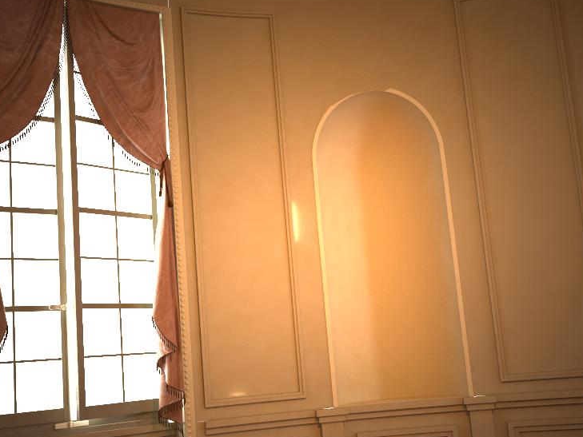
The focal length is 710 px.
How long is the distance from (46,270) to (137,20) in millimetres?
1850

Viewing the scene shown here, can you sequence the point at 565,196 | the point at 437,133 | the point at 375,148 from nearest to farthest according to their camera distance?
the point at 565,196 → the point at 437,133 → the point at 375,148

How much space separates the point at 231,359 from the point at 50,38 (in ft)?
7.81

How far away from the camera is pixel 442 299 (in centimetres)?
518

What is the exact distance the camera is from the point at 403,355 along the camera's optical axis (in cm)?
532

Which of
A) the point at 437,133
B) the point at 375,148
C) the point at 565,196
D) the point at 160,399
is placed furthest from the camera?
the point at 375,148

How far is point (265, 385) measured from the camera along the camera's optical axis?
475 cm

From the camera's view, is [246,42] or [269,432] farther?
[246,42]

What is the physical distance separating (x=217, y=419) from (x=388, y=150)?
2.45 m

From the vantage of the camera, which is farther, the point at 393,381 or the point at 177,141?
the point at 393,381

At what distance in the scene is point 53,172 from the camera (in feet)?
15.2

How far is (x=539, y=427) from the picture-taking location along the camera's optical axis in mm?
4650

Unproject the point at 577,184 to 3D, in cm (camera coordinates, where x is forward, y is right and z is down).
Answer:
(482, 194, -23)

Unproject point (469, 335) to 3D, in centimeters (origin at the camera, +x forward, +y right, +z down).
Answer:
(487, 123, 81)

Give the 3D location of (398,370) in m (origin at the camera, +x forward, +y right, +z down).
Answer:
(5.31, 0.81, 1.15)

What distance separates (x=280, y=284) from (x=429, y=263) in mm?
1187

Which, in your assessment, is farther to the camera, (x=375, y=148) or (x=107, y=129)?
(x=375, y=148)

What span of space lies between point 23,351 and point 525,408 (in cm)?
327

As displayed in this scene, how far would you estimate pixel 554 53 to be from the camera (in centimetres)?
503

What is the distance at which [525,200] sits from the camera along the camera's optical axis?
16.2ft

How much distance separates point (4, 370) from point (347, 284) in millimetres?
2460

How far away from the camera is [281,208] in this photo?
5038mm

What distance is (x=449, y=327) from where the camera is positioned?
5.11 m
